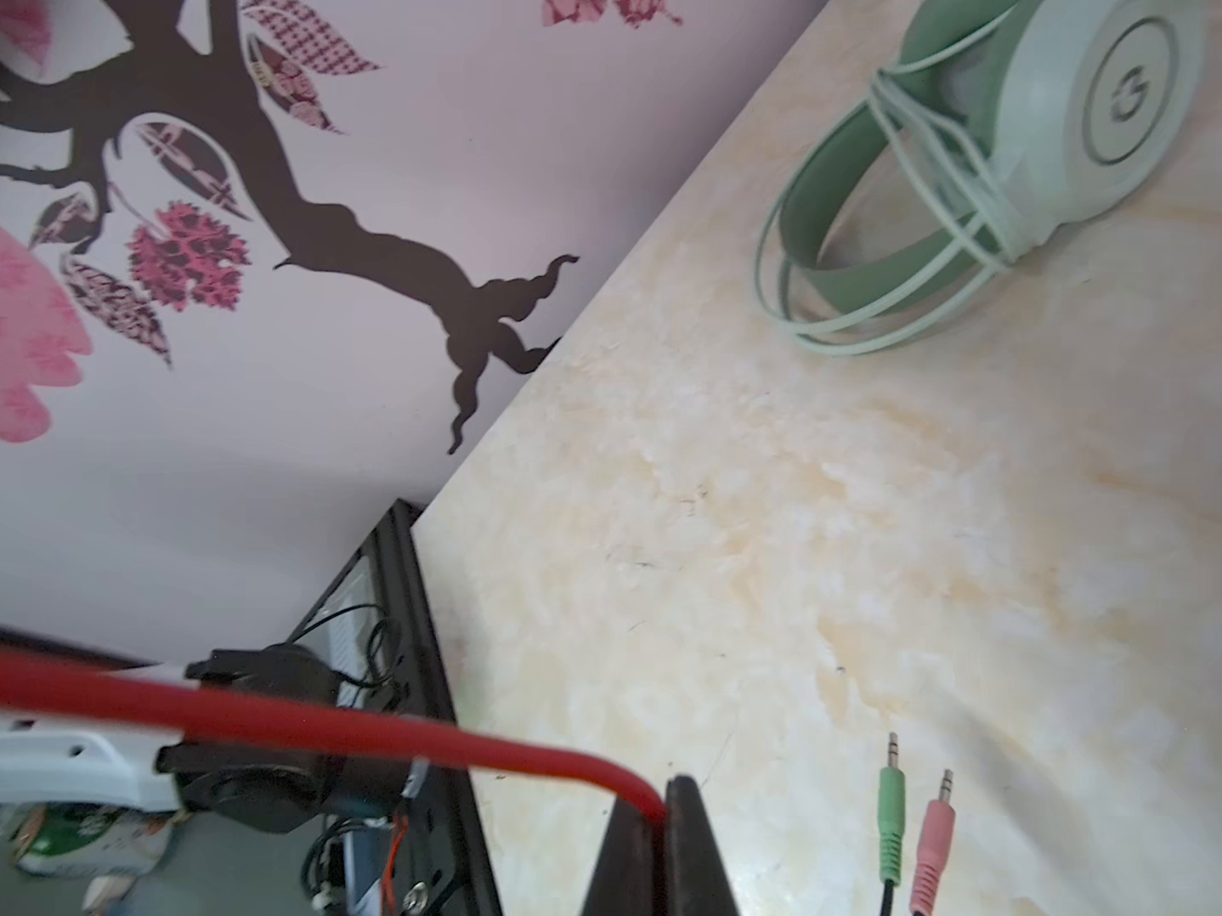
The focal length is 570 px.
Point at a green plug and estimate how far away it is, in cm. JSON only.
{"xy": [893, 783], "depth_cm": 20.0}
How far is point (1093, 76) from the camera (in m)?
0.239
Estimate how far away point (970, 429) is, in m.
0.283
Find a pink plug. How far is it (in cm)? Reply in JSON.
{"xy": [938, 816], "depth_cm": 18.7}
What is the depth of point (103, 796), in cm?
29.8
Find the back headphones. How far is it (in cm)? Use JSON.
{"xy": [1029, 104], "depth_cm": 24.6}
